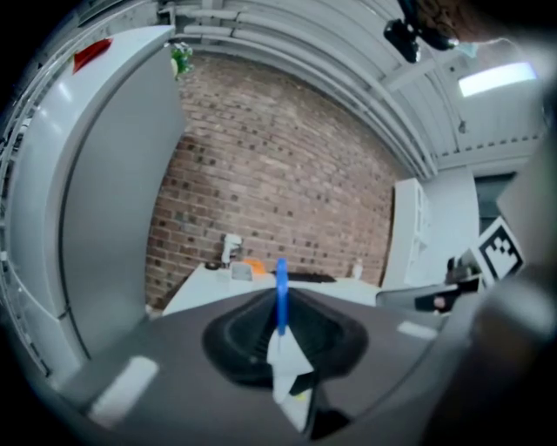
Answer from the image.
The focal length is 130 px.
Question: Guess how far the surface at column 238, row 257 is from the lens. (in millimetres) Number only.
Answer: 729

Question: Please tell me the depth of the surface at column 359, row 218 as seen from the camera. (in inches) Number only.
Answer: 42.5

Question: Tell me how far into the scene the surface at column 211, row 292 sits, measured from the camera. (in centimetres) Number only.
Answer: 40.4

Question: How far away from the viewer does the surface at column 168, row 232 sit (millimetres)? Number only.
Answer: 594

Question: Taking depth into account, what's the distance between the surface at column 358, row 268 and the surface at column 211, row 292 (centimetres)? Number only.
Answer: 105.4

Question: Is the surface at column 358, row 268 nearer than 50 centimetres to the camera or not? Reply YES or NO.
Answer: NO.

